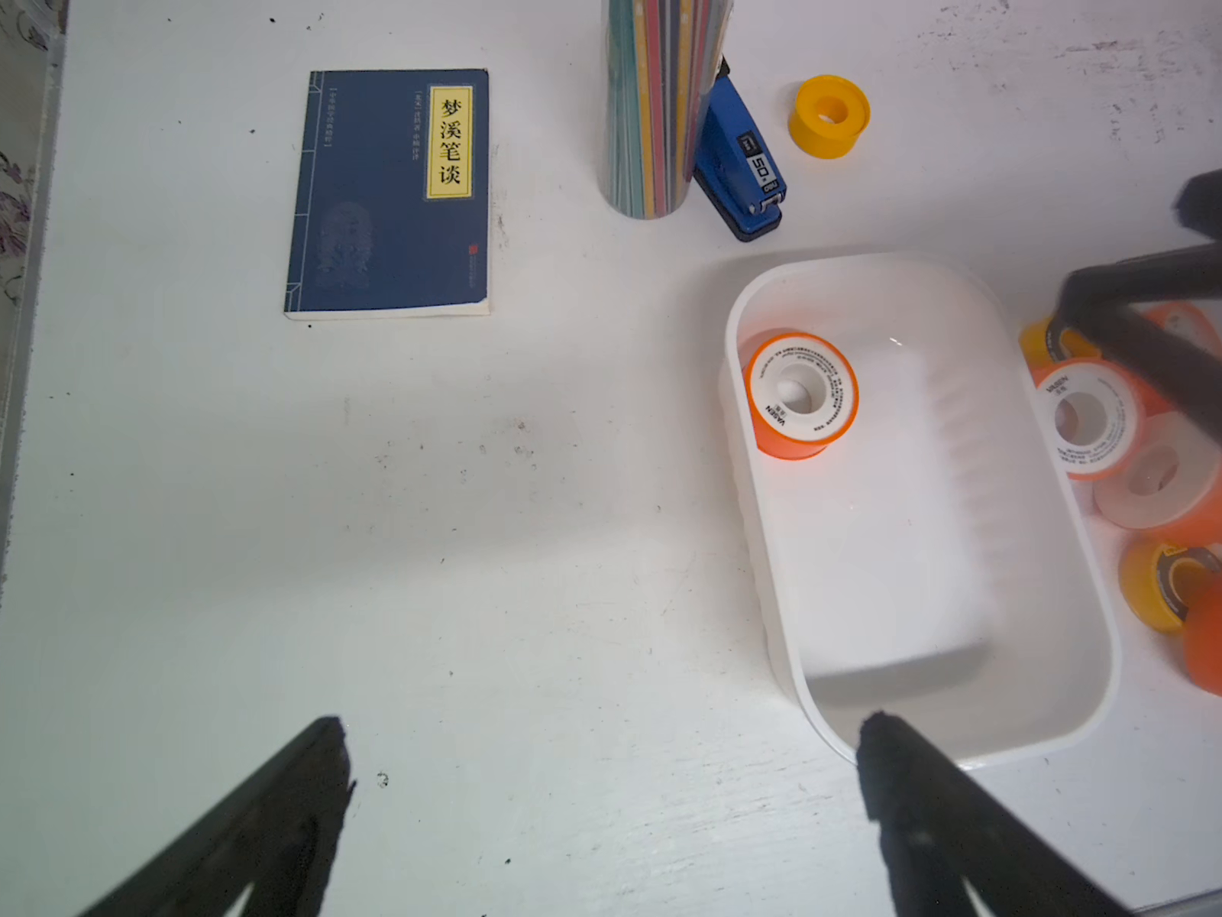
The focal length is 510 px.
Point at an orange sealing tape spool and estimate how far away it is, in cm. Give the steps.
Position in the image: (797, 374)
Edges: (791, 332), (814, 455)
Size in the image = √((814 - 791)² + (455 - 332)²) = 125 px
True size ≈ 7.1 cm
Distance from the camera = focal length · true size / size in the image = 510 · 7.1 / 125 = 29.0 cm
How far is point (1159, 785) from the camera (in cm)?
29.1
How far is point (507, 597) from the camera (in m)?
0.29
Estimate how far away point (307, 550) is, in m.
0.30
